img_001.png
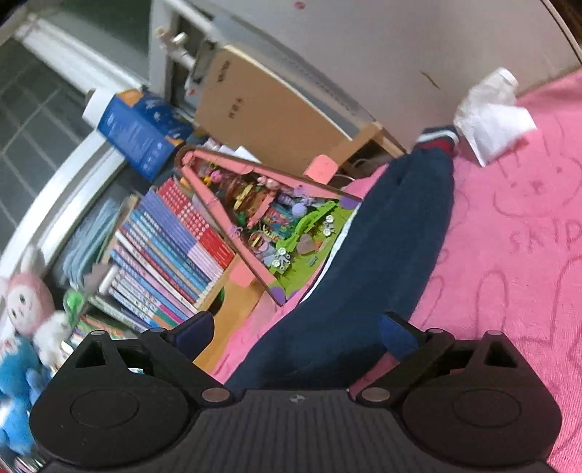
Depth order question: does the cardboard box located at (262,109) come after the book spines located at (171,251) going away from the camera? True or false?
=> false
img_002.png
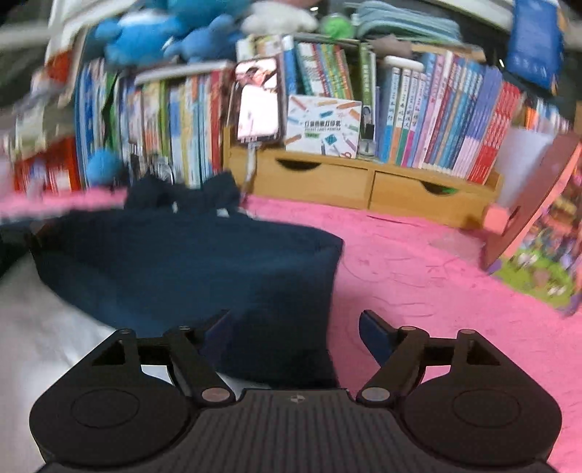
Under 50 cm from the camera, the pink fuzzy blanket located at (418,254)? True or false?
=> true
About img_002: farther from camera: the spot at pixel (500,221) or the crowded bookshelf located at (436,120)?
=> crowded bookshelf located at (436,120)
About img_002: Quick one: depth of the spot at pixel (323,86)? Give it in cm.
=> 41.1
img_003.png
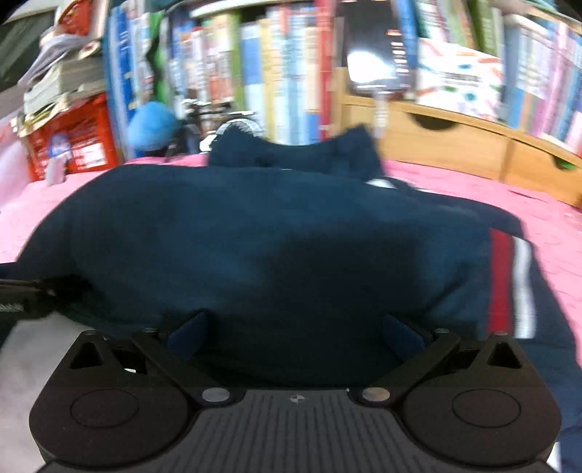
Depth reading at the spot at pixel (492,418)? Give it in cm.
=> 3.9
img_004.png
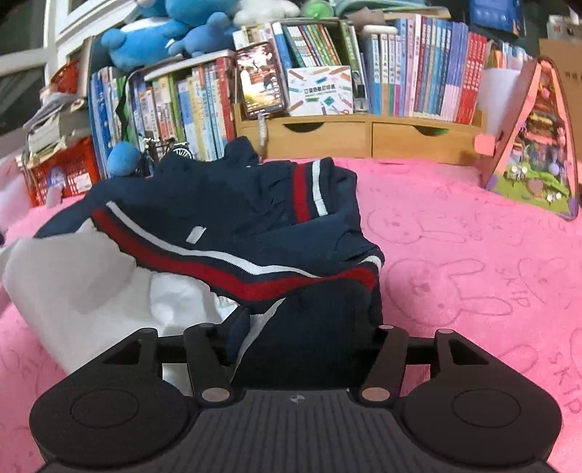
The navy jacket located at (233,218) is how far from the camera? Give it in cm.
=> 25.5
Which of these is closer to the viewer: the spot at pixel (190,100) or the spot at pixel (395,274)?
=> spot at pixel (395,274)
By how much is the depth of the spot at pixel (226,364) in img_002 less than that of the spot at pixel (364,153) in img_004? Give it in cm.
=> 29.1
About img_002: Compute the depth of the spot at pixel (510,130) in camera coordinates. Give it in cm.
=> 33.7
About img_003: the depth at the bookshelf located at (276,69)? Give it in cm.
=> 31.7
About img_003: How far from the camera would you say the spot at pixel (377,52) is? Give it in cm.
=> 26.4
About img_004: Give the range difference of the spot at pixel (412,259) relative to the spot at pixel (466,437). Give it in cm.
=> 18.5
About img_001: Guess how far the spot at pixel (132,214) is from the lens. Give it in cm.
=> 46.3
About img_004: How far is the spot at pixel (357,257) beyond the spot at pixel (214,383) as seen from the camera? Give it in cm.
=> 13.1
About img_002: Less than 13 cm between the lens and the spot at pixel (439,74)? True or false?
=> false
